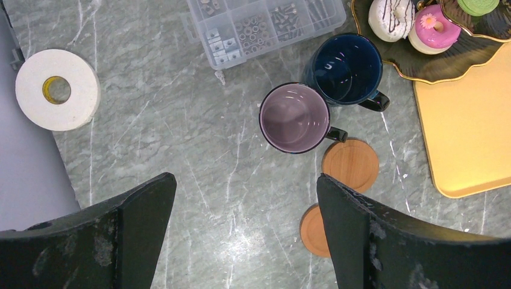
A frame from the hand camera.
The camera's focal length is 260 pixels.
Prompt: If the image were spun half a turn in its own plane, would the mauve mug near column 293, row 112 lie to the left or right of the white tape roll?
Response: left

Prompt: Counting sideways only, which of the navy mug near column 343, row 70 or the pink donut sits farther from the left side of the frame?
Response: the pink donut

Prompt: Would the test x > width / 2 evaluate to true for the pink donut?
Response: yes

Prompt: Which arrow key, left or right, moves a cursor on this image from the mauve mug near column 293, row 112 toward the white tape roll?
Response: left

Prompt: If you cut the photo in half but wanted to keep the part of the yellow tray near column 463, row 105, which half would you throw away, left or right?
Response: left

